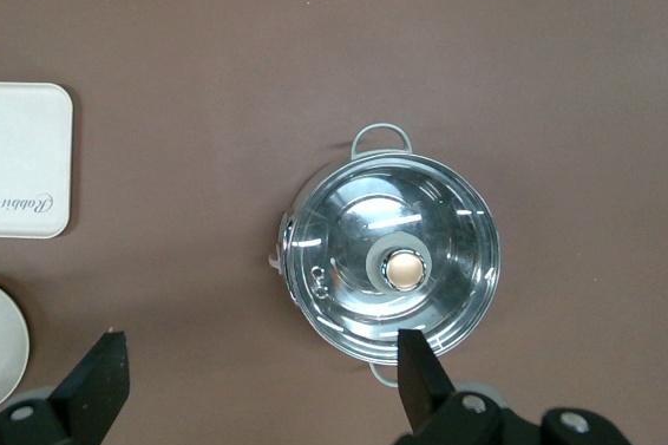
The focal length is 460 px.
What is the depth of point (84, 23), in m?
0.654
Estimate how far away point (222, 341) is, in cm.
65.3
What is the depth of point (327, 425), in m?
0.651
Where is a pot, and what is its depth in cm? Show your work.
Location: (388, 246)
Edge pixels: (316, 330), (465, 181)
Size in the image = √((465 - 316)² + (330 - 181)²) = 211 px
True size ≈ 24.2 cm
Depth = focal length · true size / size in the image = 460 · 24.2 / 211 = 52.8 cm
